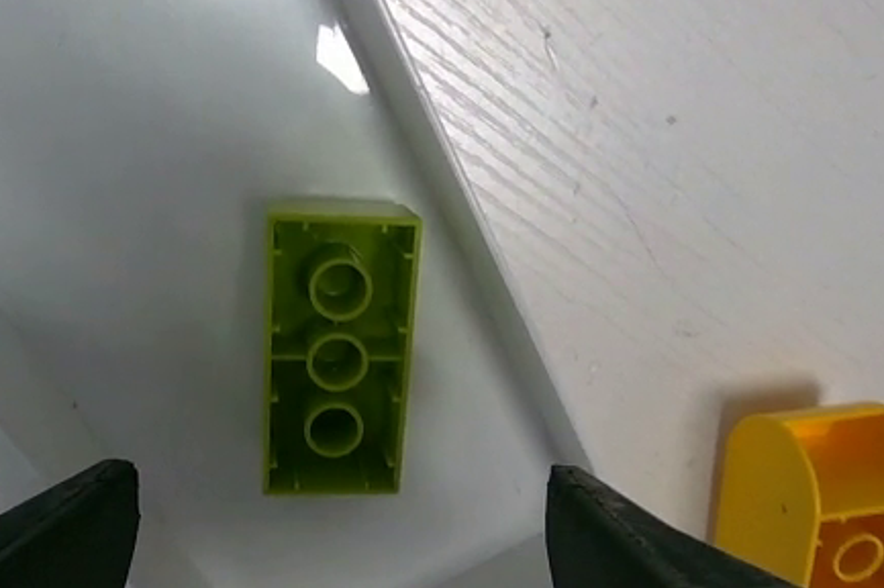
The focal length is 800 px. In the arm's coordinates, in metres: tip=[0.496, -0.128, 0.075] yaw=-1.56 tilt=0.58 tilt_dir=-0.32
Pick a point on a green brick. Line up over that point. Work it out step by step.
Green brick: at (344, 256)
Spot straight below the gripper: (316, 426)
Offset right in the picture ~ 0.006 m
Offset up in the picture ~ 0.037 m
Picture right, in the arm's axes = (cos(yaw), sin(yaw)) = (cos(-1.56), sin(-1.56)) = (0.011, -1.000)
Picture up, in the arm's axes = (-sin(yaw), cos(yaw)) = (1.000, 0.011)
Move = offset right * picture right + offset up * picture up = 0.006 * (0.011, -1.000) + 0.037 * (1.000, 0.011) = (0.037, -0.006) m
Goal = tip + move = (0.496, -0.128) + (0.037, -0.006) = (0.533, -0.134) m
Distance to move = sqrt(0.037**2 + (-0.006)**2) = 0.037 m
Lined up to begin with (within 0.02 m)? 0.037 >= 0.02, so no
